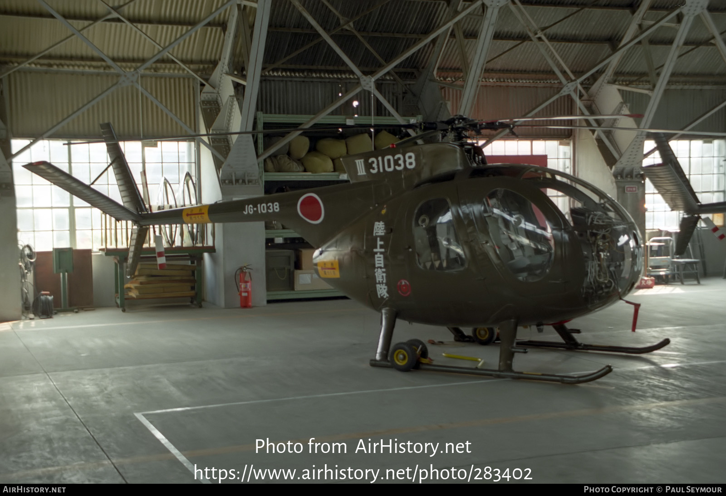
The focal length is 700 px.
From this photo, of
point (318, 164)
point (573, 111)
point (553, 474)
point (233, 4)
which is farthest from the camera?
point (573, 111)

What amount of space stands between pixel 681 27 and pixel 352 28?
6.75 metres

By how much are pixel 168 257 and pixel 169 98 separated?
3.66 metres

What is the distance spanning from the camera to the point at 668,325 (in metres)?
11.3

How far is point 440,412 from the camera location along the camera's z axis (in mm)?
6379

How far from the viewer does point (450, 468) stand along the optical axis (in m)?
4.91

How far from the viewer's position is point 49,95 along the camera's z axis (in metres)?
15.1

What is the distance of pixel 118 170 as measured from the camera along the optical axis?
1034 centimetres

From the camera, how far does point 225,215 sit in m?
9.55

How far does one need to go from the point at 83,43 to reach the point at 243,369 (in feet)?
31.7

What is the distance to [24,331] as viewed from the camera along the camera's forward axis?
11.7 meters

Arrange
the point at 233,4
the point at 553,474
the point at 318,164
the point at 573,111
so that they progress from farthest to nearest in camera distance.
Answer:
the point at 573,111, the point at 318,164, the point at 233,4, the point at 553,474

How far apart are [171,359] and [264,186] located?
7.19 meters

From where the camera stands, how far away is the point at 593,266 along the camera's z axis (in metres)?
7.14

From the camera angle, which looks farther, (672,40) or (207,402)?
(672,40)

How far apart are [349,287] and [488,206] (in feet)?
7.44

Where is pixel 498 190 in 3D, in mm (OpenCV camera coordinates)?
(1434, -606, 7352)

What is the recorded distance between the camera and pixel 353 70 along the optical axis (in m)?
13.4

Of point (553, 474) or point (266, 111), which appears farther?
point (266, 111)

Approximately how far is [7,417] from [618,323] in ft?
29.8

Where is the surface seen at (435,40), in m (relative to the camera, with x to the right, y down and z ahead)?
(1.73, -4.96, 16.61)

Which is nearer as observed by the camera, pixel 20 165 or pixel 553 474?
pixel 553 474

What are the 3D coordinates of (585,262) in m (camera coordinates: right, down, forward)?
(2.27, 0.15, 7.09)
